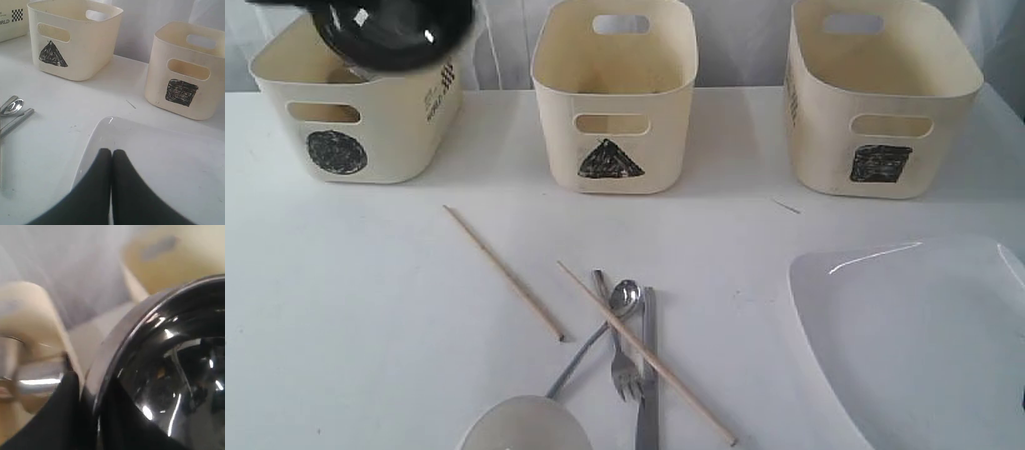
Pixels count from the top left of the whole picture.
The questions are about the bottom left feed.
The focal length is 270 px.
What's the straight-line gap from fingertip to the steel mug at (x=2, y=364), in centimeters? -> Roughly 35.4 cm
